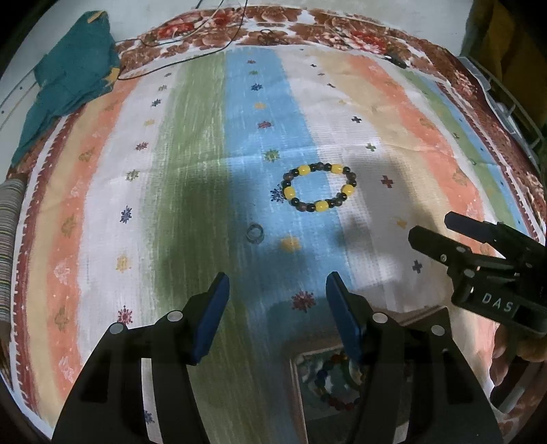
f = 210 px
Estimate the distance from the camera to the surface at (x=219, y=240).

It's about 206 mm away.

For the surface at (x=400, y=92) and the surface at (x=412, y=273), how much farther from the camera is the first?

About 164 mm.

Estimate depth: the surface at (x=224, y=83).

Around 318 mm.

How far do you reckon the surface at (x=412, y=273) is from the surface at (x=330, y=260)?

~102 mm

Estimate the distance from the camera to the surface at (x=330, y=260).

Roughly 206 mm from the viewpoint.

